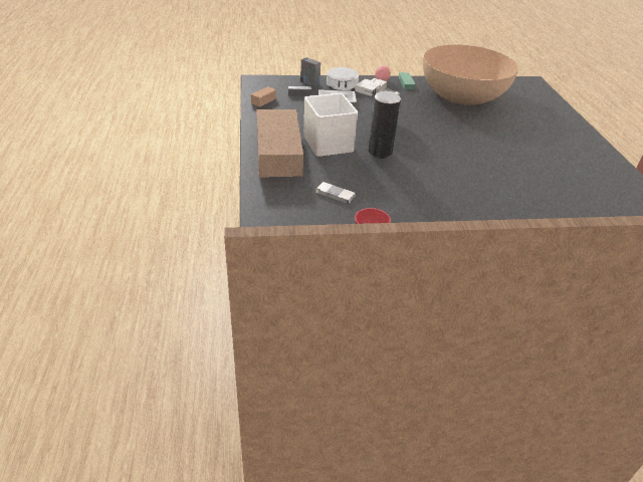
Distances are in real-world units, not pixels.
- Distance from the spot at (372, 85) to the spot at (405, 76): 13 centimeters
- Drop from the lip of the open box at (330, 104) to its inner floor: 9 centimeters
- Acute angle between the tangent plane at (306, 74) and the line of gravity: 0°
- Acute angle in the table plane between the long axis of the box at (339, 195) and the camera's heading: 64°
